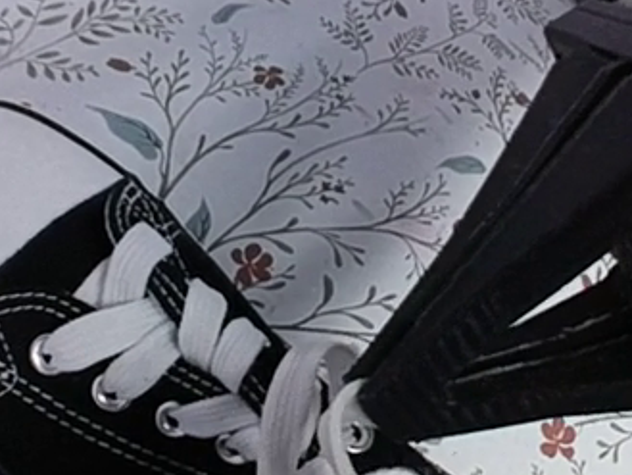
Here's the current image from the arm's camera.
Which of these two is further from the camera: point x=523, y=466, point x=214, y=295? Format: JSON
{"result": "point x=523, y=466"}
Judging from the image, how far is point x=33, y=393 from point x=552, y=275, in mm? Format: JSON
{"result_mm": 115}
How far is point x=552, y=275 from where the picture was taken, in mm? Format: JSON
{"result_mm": 99}
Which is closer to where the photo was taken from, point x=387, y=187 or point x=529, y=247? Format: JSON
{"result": "point x=529, y=247"}
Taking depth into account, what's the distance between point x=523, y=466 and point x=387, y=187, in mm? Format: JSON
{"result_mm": 120}
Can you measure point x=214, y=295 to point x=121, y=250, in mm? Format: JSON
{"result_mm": 24}
